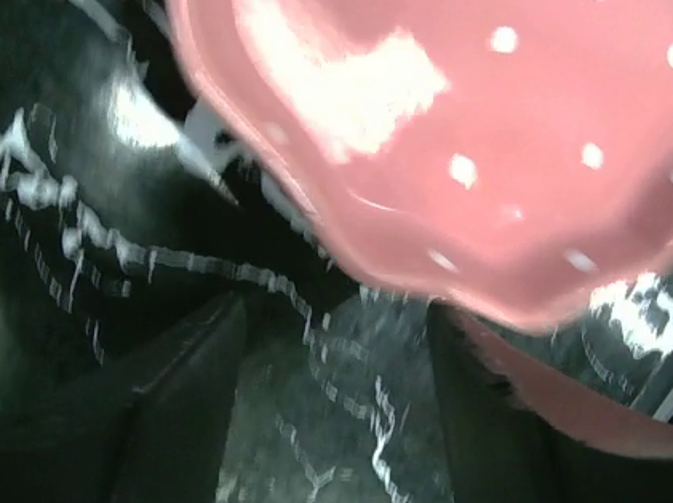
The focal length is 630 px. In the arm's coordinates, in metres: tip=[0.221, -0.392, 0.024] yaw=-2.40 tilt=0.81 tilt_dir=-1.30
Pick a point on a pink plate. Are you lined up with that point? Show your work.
Pink plate: pixel (502, 61)
Going straight down, the gripper lands at: (309, 302)
Error right in the image ≈ 0.051 m
Error up in the image ≈ 0.063 m
Image right, in the arm's axes = (cos(yaw), sin(yaw)) = (cos(-2.40), sin(-2.40)) = (-0.737, -0.675)
Image up, in the arm's axes = (-sin(yaw), cos(yaw)) = (0.675, -0.737)
Move = error right × image right + error up × image up = 0.051 × (-0.737, -0.675) + 0.063 × (0.675, -0.737) = (0.005, -0.081) m
Target = tip + move = (0.221, -0.392) + (0.005, -0.081) = (0.226, -0.473) m
Length of the move = √(0.005² + (-0.081)²) = 0.081 m
Lined up (within 0.02 m)? 0.081 ≥ 0.02, so no
